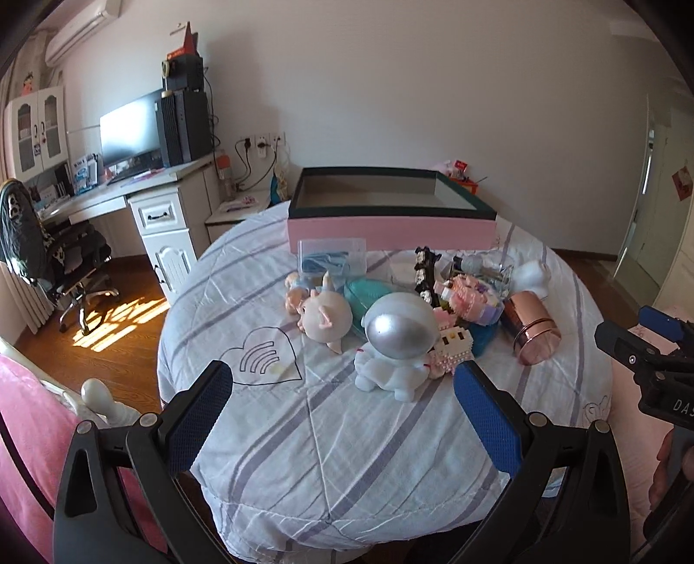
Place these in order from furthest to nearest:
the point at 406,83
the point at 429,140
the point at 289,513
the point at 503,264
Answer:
the point at 429,140
the point at 406,83
the point at 503,264
the point at 289,513

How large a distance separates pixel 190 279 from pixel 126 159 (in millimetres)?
1533

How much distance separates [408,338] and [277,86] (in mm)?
1493

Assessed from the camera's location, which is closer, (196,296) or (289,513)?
(289,513)

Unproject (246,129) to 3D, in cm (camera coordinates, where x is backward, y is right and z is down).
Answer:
(-122.8, -52.0, -85.8)

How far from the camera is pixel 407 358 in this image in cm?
15.8

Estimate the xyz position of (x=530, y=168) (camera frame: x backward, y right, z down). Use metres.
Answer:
(-1.369, 1.308, -0.805)

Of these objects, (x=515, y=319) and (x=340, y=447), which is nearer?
(x=340, y=447)

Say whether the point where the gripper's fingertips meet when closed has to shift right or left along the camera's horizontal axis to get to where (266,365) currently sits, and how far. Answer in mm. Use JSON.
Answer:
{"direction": "left", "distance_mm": 56}

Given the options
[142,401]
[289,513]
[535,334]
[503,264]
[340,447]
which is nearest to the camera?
[289,513]

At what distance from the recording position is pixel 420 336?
15.1cm

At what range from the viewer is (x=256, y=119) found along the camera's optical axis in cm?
120.1

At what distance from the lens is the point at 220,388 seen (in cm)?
9.5

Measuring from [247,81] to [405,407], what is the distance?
157.9 cm

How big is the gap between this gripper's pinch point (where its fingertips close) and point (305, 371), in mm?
68

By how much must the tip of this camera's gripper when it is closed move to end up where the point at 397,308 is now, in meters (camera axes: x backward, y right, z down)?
(-0.024, 0.033, -0.021)

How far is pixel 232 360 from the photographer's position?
194 mm

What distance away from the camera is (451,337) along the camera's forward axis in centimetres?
18.2

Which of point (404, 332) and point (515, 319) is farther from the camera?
point (515, 319)

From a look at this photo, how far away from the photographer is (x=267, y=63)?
39.84 inches

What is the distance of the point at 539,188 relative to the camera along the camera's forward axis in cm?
145.0

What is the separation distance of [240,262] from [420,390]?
0.247 meters

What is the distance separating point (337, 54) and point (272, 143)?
0.626 metres

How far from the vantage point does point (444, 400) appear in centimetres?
16.3

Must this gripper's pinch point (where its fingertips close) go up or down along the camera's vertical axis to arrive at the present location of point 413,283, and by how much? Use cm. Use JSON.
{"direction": "up", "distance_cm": 3.6}

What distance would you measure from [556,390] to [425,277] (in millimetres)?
160

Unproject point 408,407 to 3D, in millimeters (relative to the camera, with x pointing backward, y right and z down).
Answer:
(-161, 45, 82)
